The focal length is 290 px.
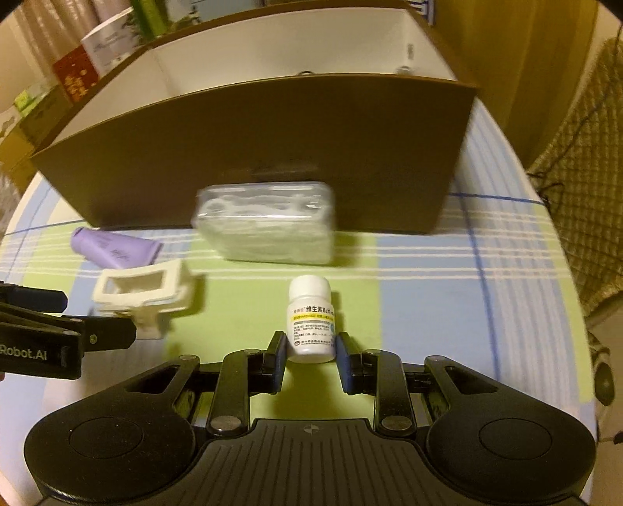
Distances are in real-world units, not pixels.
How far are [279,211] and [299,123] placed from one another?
5.5cm

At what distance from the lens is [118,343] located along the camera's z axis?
137mm

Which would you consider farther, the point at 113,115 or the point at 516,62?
the point at 516,62

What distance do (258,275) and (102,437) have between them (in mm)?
166

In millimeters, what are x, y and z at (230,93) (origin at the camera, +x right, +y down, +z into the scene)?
(-38, -84, 117)

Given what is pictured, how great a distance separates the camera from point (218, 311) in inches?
7.66

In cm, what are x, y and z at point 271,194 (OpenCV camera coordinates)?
(-2.3, -4.5, 17.0)

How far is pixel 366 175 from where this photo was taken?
0.520 feet

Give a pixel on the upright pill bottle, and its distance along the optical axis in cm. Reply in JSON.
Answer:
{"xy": [312, 319], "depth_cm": 13.9}

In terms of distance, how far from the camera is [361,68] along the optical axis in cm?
29.9

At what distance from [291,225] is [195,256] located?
9.6cm

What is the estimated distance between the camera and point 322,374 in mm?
165

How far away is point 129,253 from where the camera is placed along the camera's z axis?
0.220m

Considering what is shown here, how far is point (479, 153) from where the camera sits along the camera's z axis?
23.5 cm

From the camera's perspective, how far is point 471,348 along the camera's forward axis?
15.8 cm

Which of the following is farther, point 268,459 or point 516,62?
point 516,62

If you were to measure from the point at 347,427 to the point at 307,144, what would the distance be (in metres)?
0.133

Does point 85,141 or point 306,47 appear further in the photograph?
point 306,47
